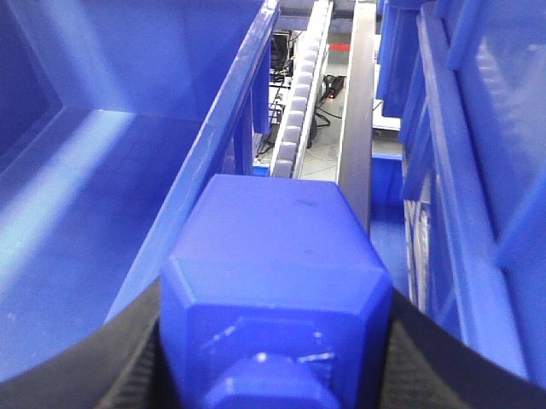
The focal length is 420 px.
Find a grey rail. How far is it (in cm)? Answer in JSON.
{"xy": [358, 102], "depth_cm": 58.3}
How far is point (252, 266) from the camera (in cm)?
8.6
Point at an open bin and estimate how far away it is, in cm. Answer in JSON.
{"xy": [86, 170], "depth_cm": 51.0}
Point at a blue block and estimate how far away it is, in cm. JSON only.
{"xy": [273, 231], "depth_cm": 10.2}
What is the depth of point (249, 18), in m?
0.468
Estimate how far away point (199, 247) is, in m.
0.091
